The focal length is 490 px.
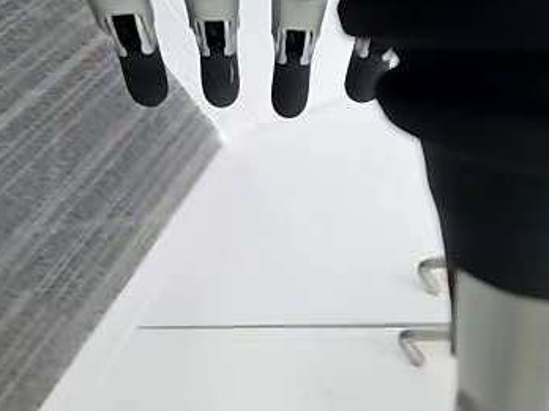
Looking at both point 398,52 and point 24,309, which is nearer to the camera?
point 398,52

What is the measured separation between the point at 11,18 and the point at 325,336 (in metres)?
0.608

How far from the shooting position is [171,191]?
2.707 ft

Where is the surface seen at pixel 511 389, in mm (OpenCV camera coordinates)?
(33, 26, 68)

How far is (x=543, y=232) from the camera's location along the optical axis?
0.054 metres

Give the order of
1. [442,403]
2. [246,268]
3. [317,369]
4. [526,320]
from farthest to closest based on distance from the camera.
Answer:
[246,268]
[317,369]
[442,403]
[526,320]

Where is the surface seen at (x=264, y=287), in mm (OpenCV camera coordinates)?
(-14, 89, 532)

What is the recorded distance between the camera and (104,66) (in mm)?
779

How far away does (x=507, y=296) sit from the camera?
0.061 metres

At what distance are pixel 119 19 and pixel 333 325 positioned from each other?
33.9 centimetres

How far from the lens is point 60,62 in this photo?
2.379 feet

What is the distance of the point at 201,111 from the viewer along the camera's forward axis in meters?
0.907

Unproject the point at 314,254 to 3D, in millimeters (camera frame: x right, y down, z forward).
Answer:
(39, 52, 519)

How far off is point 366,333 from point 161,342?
0.274 meters

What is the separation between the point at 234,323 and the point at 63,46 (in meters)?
0.499

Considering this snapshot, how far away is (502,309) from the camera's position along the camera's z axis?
6.3 cm

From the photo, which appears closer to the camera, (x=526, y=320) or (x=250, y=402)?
(x=526, y=320)

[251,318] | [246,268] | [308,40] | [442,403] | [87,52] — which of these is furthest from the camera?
[87,52]

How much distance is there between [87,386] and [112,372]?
40mm

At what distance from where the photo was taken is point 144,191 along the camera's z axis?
78.6 cm

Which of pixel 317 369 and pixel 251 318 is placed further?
pixel 251 318

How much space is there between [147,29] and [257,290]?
16.10 inches

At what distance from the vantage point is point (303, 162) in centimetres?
68.9
